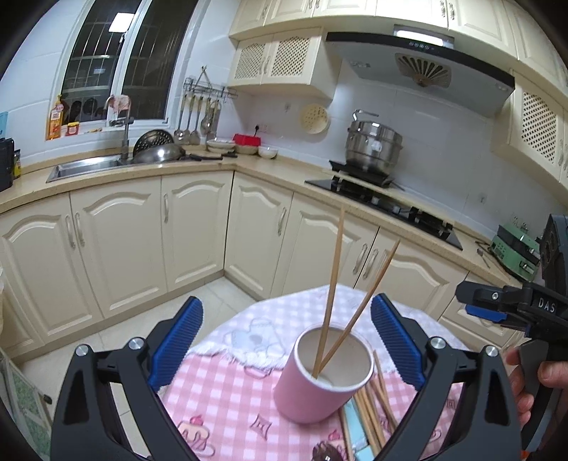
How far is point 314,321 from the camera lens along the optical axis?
0.353 meters

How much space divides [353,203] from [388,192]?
0.167 meters

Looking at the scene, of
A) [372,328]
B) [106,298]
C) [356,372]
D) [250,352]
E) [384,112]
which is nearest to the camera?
[356,372]

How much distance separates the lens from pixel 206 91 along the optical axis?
4.112ft

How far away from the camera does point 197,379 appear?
213 millimetres

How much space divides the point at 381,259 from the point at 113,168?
1174 millimetres

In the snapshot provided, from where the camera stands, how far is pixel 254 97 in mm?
1606

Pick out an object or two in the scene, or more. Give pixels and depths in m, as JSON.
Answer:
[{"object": "checked cloth", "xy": [227, 390], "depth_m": 0.211}]

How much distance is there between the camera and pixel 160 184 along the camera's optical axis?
2.698 ft

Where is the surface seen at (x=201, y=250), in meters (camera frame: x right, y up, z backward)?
(-0.492, -0.074, -1.207)

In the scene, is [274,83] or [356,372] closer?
[356,372]

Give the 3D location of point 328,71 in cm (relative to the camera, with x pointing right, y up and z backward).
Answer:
(26.6, 104.2, -106.5)

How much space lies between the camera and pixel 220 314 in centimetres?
117.2

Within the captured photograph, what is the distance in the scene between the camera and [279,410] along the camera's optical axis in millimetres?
199

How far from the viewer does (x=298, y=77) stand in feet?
3.384

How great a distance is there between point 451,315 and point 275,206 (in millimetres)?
934

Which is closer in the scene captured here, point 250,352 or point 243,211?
point 250,352

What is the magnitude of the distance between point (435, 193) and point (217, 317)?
1463 mm
